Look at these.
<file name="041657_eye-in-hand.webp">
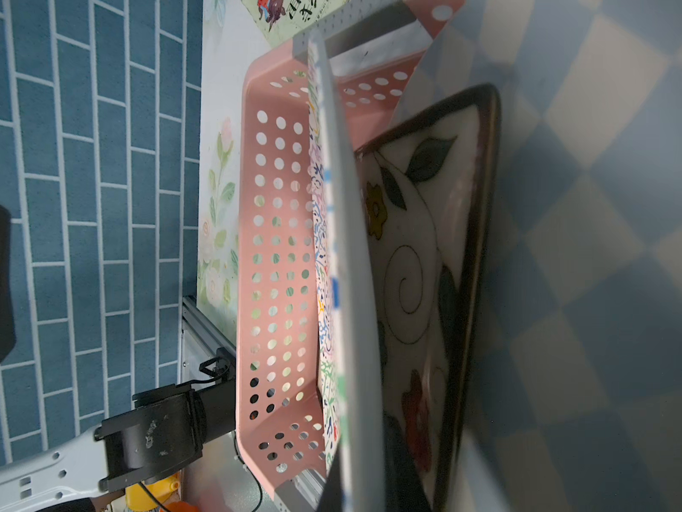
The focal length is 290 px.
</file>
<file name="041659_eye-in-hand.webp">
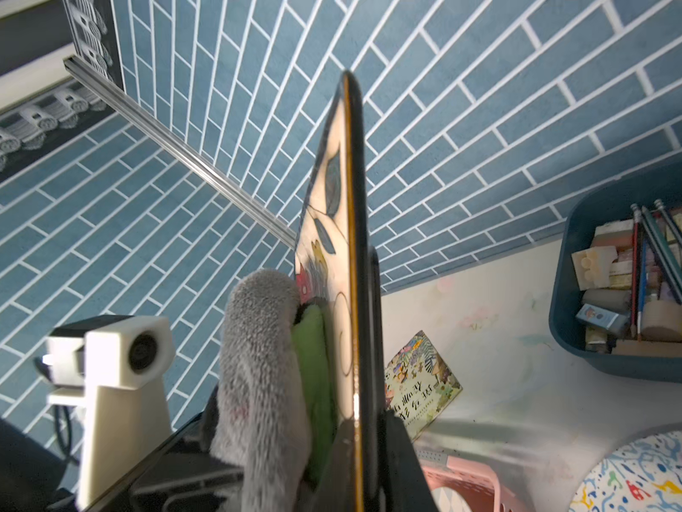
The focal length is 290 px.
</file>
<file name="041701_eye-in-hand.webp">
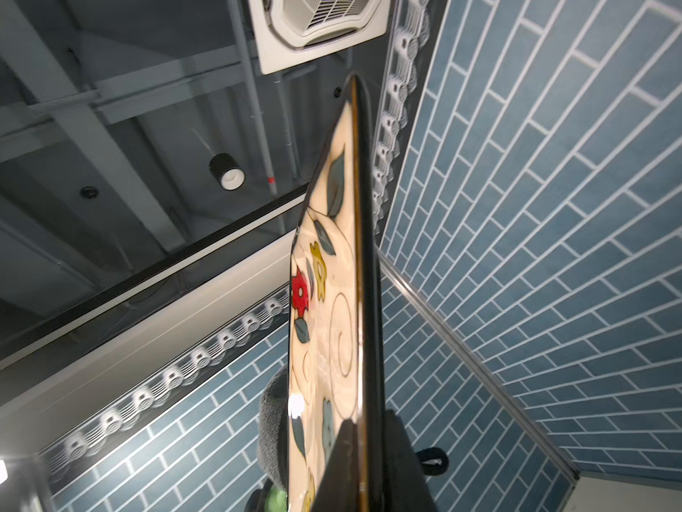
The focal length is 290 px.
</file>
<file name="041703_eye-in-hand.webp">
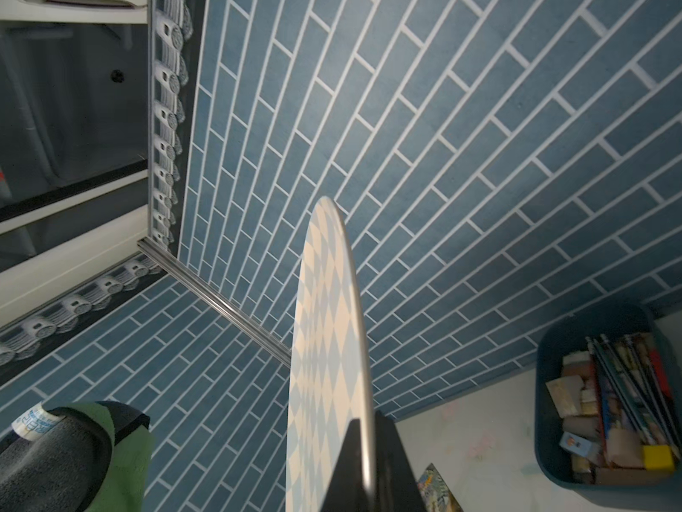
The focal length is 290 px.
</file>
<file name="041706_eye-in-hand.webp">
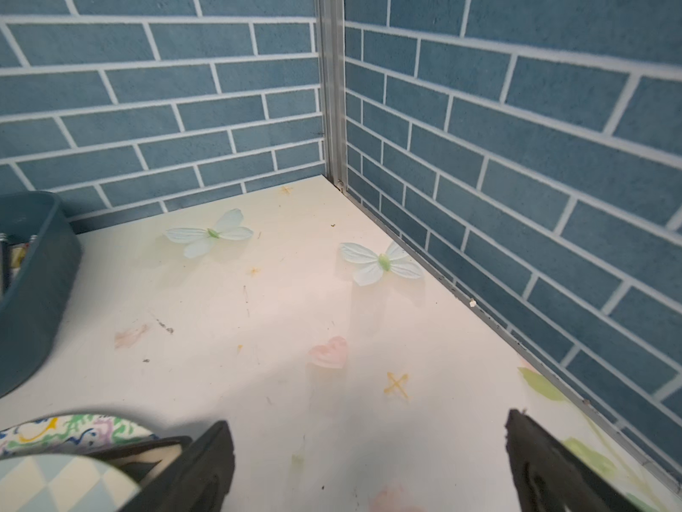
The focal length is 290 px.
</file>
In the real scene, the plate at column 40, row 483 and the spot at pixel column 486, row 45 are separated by 448 millimeters, point to point.
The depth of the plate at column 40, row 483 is 186 millimeters.
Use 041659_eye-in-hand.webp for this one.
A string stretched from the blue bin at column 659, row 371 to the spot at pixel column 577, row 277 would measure 136 millimeters.
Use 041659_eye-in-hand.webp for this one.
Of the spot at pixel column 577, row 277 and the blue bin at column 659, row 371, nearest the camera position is the blue bin at column 659, row 371.
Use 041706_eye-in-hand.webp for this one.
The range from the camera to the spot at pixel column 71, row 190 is 423 millimeters.
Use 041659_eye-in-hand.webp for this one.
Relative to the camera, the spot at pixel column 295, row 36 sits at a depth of 461 millimeters.
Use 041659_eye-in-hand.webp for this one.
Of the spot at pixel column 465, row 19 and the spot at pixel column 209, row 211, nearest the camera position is the spot at pixel column 465, row 19.
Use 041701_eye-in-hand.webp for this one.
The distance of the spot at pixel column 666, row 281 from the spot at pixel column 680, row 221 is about 92 millimeters.
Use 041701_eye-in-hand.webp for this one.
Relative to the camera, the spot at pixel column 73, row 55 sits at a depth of 1351 millimeters.
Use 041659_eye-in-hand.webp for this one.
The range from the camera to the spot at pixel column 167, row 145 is 774 millimeters.
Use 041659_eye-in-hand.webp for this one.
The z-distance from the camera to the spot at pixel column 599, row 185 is 404 millimeters.
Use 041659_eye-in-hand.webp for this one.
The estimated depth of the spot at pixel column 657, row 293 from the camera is 290 millimeters.
